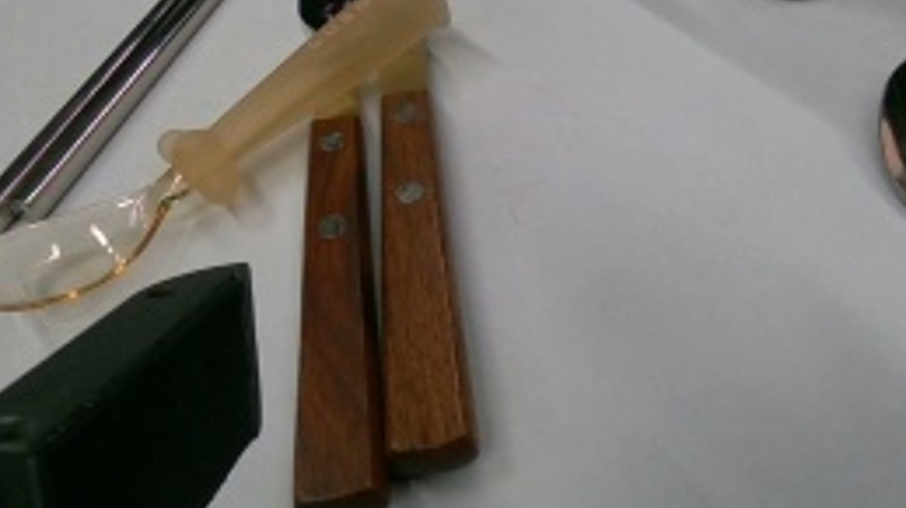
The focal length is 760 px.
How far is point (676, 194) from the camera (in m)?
0.176
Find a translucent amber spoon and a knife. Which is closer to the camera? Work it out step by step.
Translucent amber spoon: at (40, 264), depth: about 16.2 cm
Knife: at (425, 373), depth: about 14.0 cm
Depths: 14.0 < 16.2
Closer: knife
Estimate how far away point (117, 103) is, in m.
0.206
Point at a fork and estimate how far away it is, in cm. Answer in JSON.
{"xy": [344, 492], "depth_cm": 12.8}
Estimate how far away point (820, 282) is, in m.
0.159
